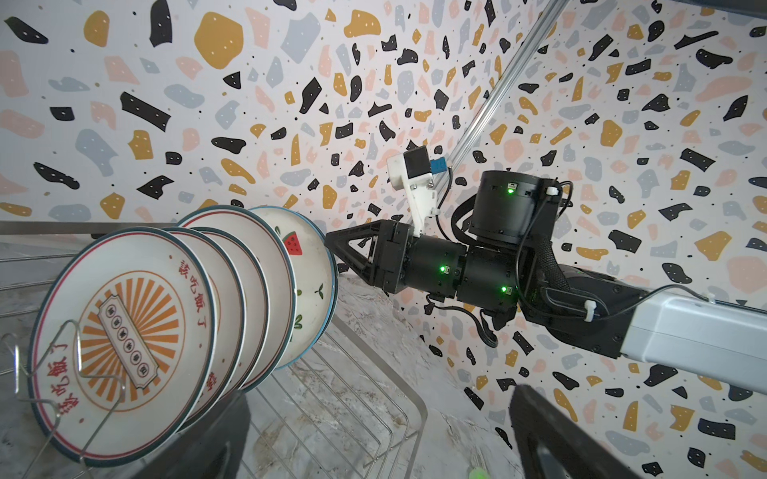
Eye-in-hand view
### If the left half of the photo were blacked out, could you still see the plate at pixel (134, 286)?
No.

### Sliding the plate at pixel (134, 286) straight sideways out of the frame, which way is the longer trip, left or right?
Right.

